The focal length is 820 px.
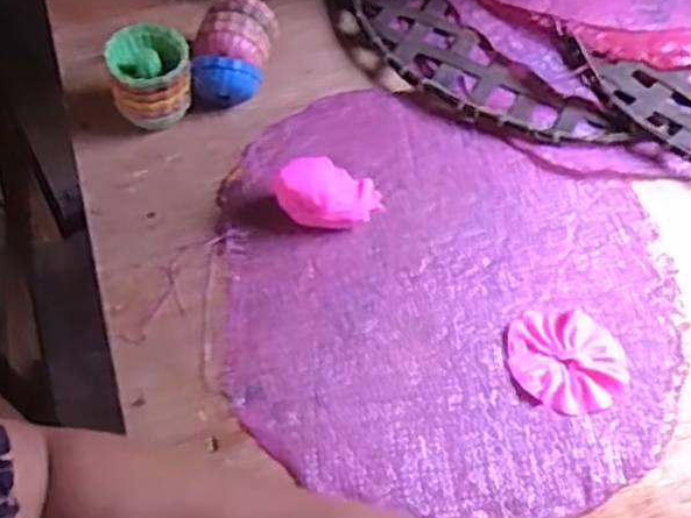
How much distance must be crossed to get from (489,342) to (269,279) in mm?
163

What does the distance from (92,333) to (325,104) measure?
106.3 cm

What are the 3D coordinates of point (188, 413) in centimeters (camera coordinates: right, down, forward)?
(-10.4, 10.2, 55.1)

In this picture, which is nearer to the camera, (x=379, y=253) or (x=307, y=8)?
(x=379, y=253)

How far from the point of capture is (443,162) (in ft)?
2.190

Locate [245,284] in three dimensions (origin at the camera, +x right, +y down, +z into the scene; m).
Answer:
(-0.073, 0.018, 0.602)

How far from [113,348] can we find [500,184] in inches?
12.54

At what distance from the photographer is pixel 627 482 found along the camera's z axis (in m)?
0.542

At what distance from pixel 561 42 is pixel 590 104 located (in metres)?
0.074

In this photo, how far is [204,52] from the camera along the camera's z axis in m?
0.658

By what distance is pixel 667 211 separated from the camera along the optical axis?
0.649 m

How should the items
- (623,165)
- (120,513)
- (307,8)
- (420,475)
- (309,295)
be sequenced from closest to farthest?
(120,513) → (420,475) → (309,295) → (623,165) → (307,8)

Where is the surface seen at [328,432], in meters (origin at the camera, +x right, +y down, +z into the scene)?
(-0.012, 0.113, 0.550)

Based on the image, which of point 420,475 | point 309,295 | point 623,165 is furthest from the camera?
point 623,165

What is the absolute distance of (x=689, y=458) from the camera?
0.551m

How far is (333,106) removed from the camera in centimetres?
69.6

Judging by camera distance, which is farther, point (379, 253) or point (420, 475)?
point (379, 253)

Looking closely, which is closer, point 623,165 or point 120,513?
point 120,513

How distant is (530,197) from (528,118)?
0.243 feet

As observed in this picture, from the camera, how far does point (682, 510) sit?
534 mm

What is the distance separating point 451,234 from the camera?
2.060 ft

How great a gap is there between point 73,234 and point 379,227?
1.278 meters

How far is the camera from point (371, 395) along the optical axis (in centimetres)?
56.3
